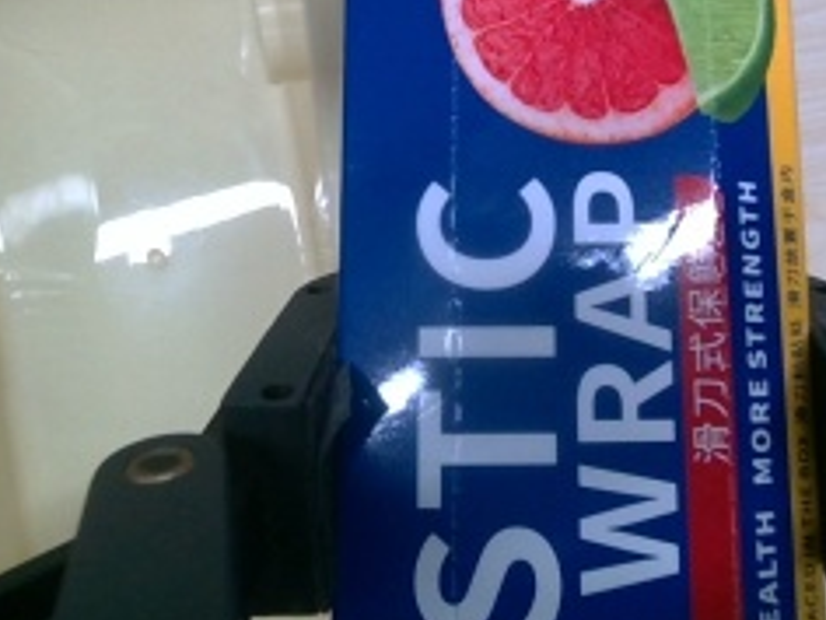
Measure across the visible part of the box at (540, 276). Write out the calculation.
Actual span ≈ 5.1 cm
Opposite edges: (344, 276), (803, 276)
Apparent span = 803 - 344 = 459 px
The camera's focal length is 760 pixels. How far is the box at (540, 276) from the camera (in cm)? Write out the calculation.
Depth = focal length * actual span / apparent span = 760 * 5.1 / 459 = 8.4 cm
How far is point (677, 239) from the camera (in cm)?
8.5
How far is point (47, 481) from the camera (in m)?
0.318
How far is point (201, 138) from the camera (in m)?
0.339
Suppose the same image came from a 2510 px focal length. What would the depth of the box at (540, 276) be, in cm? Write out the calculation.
Depth = focal length * actual span / apparent span = 2510 * 5.1 / 459 = 27.9 cm
